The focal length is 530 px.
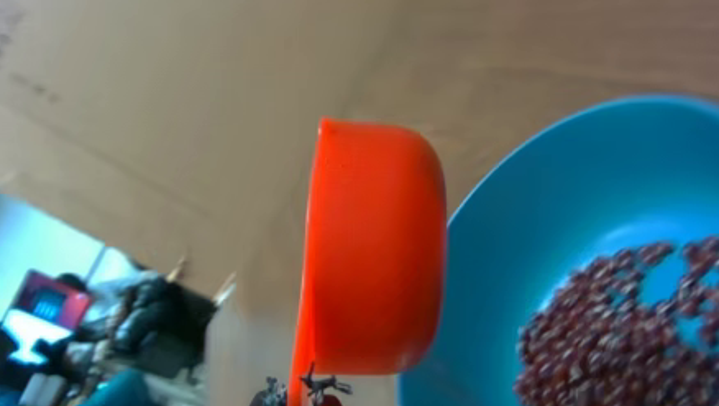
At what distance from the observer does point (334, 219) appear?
0.106 metres

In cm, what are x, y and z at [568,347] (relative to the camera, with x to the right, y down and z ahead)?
(9.6, 6.7, 25.4)

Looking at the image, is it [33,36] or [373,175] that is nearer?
[373,175]

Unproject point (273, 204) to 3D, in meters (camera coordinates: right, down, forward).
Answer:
(-0.167, 0.004, 1.018)

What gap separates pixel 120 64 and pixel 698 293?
2.918 ft

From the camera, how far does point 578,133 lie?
0.796 ft

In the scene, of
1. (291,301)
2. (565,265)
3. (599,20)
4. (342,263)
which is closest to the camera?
(342,263)

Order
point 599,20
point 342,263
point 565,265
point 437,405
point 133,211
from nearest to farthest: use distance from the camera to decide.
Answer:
point 342,263 < point 437,405 < point 565,265 < point 599,20 < point 133,211

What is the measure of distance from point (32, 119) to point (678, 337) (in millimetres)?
973

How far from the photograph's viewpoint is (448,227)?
279 mm

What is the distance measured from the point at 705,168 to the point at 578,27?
29.8 centimetres

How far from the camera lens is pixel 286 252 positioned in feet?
2.740

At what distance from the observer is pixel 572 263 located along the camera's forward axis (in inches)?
10.90

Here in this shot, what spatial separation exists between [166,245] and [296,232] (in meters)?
0.321

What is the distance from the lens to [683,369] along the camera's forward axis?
206mm

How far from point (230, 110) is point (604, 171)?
78.4cm

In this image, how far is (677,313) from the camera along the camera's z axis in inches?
8.73

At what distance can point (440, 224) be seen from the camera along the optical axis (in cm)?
11.3

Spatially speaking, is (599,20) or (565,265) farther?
(599,20)

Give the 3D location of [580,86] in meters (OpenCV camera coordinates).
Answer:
(0.169, -0.089, 0.431)

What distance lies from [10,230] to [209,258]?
262.4 cm

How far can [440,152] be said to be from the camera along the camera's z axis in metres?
0.570

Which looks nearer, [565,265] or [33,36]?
[565,265]
